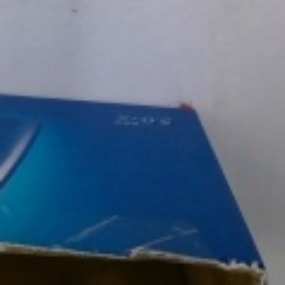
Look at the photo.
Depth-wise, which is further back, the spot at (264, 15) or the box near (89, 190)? spot at (264, 15)
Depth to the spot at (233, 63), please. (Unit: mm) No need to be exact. 330
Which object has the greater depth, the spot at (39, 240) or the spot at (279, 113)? spot at (279, 113)
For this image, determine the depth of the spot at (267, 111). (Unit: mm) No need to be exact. 344
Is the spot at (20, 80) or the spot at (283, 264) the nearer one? spot at (20, 80)
